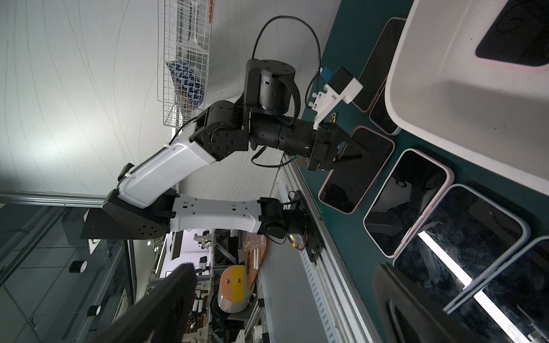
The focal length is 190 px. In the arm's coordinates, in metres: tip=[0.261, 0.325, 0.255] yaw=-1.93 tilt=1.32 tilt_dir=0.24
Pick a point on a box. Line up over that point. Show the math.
Box: pixel (461, 103)
Spot straight below the gripper: (509, 276)
Offset right in the image ≈ 0.028 m (as if seen from straight overhead; perspective puts the point's pixel left of the landing spot)
Offset up in the image ≈ 0.175 m
Image right, in the arm's axes = (cos(yaw), sin(yaw)) = (cos(-1.93), sin(-1.93)) = (-0.352, -0.936)
Image up, in the arm's axes = (-sin(yaw), cos(yaw)) = (0.936, -0.352)
Move = offset right * image right + offset up * image up = 0.028 * (-0.352, -0.936) + 0.175 * (0.936, -0.352) = (0.154, -0.088) m
Target = tip + move = (0.261, 0.325) + (0.154, -0.088) = (0.415, 0.237) m
Length of the move = sqrt(0.154^2 + (-0.088)^2) = 0.177 m
Lined up before the move (within 0.02 m)? 0.177 >= 0.02, so no
